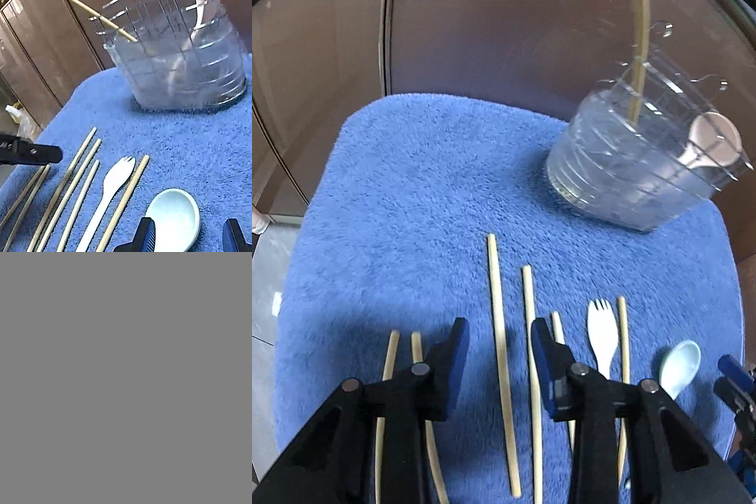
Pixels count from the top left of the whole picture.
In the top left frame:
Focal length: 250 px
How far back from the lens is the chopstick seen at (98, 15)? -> 10.2 inches
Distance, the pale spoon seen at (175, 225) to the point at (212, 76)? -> 5.5 inches
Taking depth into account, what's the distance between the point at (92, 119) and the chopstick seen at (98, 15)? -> 6.1 inches
